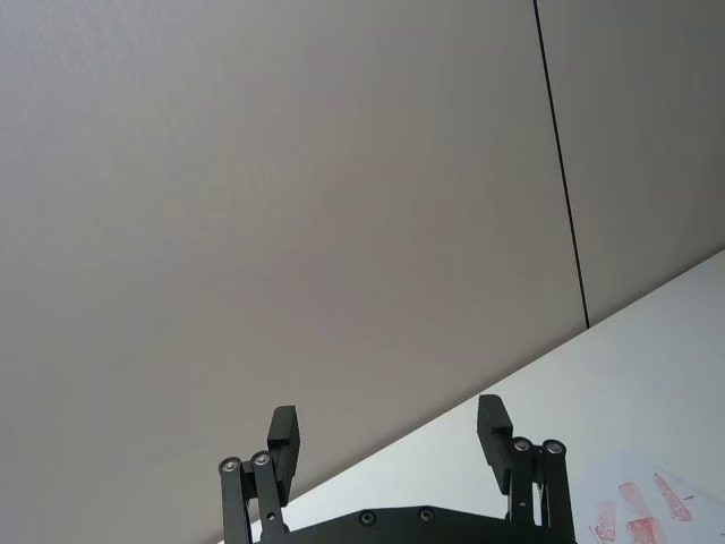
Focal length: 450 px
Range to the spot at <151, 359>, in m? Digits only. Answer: 0.352
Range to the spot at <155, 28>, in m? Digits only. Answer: 0.318
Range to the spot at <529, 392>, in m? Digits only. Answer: 0.416
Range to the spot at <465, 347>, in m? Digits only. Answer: 0.496
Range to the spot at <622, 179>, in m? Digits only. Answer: 0.573
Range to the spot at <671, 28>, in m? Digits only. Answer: 0.571
